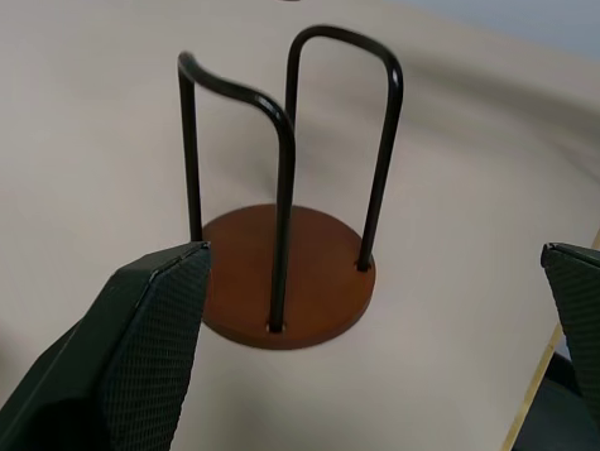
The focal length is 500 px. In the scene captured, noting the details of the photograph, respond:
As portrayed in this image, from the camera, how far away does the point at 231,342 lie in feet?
0.784

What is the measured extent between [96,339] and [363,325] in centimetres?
20.1

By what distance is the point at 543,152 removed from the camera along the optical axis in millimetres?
411

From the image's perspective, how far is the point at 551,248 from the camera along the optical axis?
10.1 centimetres

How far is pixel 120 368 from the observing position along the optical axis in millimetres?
64

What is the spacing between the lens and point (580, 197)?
0.365 m

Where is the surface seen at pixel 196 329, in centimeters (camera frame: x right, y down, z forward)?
(-1.9, 1.9, 9.4)

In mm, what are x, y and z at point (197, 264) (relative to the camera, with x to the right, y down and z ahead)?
(-19, 7, 95)

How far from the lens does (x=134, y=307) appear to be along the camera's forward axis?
0.070m

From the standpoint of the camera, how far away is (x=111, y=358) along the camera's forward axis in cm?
6.3

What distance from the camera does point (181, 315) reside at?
0.086 m

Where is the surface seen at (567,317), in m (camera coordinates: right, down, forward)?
(0.051, 0.018, 0.093)

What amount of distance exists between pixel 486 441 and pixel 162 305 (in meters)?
0.188

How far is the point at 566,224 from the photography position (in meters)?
0.338

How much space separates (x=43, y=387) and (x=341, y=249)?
225mm

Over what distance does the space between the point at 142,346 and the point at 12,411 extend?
0.017m
